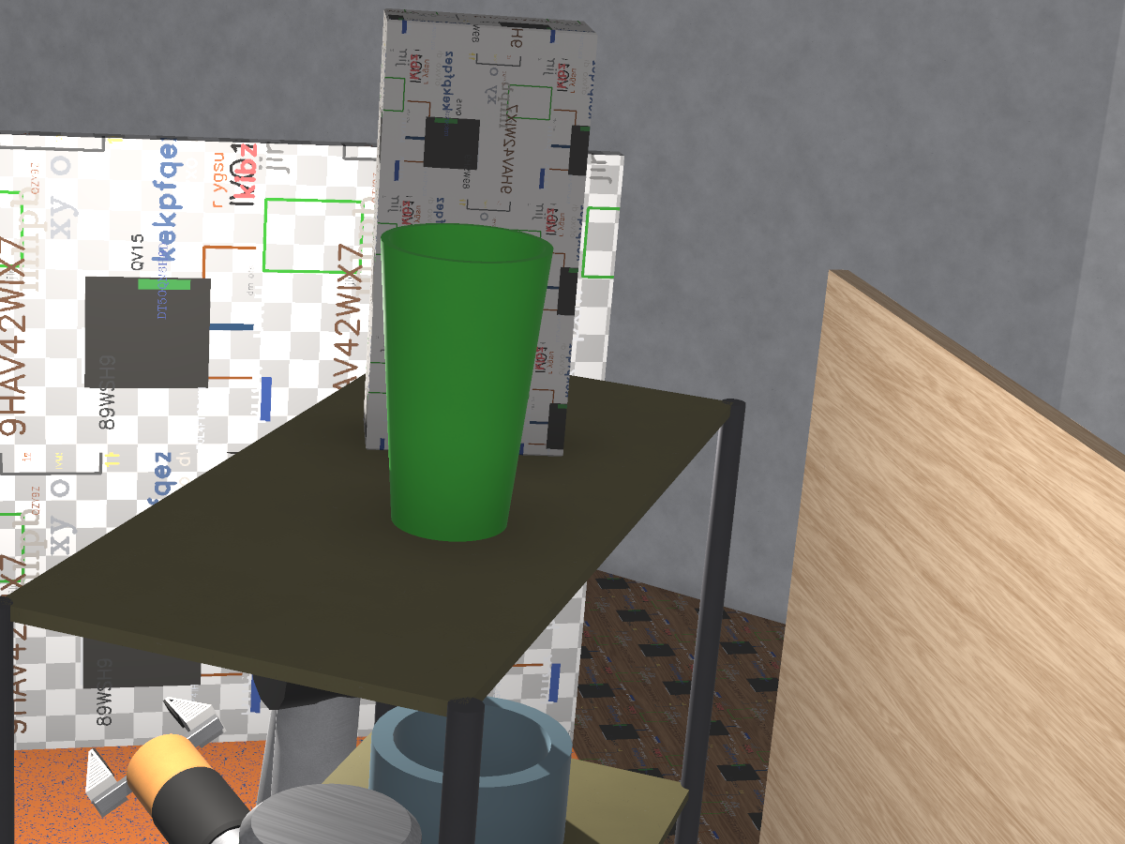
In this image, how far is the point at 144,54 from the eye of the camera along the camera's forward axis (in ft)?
15.73

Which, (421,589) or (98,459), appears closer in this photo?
(421,589)

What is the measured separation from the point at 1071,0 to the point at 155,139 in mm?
2369

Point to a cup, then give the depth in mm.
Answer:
[458, 370], 744 mm

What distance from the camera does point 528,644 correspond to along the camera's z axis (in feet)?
2.28

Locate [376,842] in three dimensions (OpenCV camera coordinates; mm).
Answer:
(-67, 150, 720)

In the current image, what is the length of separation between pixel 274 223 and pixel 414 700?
47.21 inches

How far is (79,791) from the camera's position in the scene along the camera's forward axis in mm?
1830

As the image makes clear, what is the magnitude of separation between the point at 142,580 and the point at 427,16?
0.27m

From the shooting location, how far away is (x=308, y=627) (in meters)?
0.69

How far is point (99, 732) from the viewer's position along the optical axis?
190.8 cm

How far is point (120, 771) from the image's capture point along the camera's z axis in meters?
1.87

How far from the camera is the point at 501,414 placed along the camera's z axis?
758mm

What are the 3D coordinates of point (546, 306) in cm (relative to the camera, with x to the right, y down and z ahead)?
(-0.7, -4.9, 85.5)

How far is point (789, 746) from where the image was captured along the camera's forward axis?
6.761 ft

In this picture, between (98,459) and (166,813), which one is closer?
(166,813)

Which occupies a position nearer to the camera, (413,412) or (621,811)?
(413,412)

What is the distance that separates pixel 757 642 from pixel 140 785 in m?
2.71
